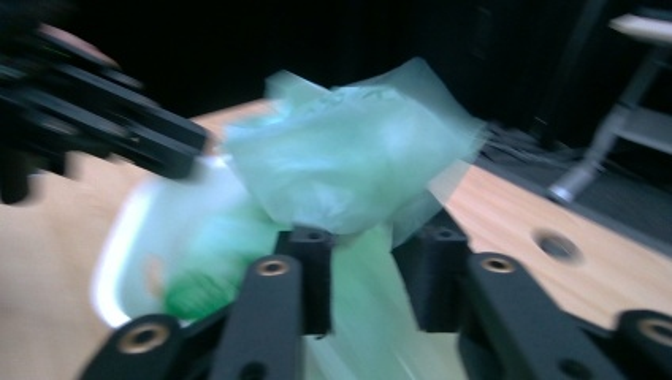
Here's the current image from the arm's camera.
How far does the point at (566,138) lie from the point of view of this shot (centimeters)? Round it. 193 centimeters
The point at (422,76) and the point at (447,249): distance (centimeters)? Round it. 164 centimeters
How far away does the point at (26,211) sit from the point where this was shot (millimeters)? 391 millimeters
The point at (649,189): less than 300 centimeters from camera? yes
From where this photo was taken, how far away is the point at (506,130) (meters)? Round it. 2.12 meters
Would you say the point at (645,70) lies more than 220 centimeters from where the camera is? no
